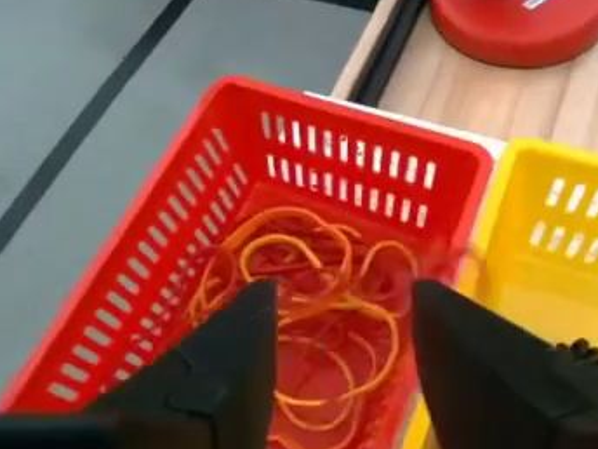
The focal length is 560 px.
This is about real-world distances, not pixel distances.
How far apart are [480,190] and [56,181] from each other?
1.52m

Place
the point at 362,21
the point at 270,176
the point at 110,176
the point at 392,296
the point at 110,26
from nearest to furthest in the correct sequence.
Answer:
the point at 392,296, the point at 270,176, the point at 110,176, the point at 362,21, the point at 110,26

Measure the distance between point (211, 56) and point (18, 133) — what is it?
1.983 feet

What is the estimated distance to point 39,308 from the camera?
1.34m

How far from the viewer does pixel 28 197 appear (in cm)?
150.5

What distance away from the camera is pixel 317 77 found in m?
1.56

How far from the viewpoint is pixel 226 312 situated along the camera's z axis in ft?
0.29

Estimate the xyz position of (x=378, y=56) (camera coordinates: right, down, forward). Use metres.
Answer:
(0.067, -0.142, 0.472)

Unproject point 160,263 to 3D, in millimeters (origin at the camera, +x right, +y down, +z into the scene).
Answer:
(-54, 15, 220)

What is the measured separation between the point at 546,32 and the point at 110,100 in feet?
4.70

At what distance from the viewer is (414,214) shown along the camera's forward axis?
0.767 ft

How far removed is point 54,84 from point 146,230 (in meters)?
1.69

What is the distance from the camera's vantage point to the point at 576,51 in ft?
1.46

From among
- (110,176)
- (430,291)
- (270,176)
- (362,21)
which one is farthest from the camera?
(362,21)

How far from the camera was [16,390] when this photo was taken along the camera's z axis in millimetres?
178

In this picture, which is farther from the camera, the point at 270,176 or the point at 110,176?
the point at 110,176

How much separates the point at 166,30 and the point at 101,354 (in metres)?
1.72

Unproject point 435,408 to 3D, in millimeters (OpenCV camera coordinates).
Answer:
(23, 30, 94)

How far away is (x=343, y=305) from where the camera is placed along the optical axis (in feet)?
0.72

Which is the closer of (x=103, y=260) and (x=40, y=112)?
(x=103, y=260)

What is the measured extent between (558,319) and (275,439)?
0.12 m

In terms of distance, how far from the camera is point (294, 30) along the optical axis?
65.71 inches

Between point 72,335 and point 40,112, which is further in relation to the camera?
point 40,112
